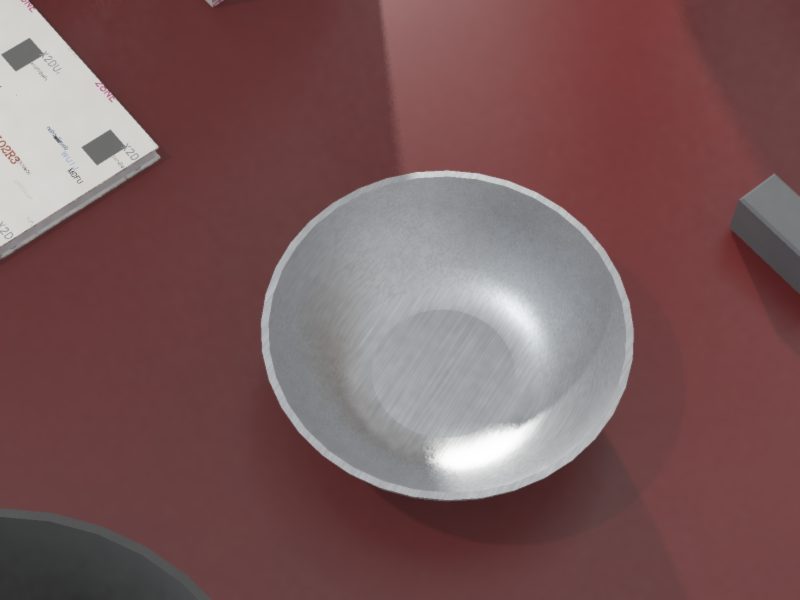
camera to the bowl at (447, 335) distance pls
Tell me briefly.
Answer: Approximately 716 mm.
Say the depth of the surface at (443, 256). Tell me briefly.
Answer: 724 mm or so.
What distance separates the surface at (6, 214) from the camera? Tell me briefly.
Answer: 736 mm from the camera.
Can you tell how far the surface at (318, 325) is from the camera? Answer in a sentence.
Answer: I'd say 703 mm.
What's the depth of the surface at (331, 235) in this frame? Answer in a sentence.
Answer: It's 703 mm away.
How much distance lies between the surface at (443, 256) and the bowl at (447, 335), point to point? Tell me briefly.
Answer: 35 mm
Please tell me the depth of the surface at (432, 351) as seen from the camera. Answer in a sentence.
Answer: Its depth is about 712 mm.
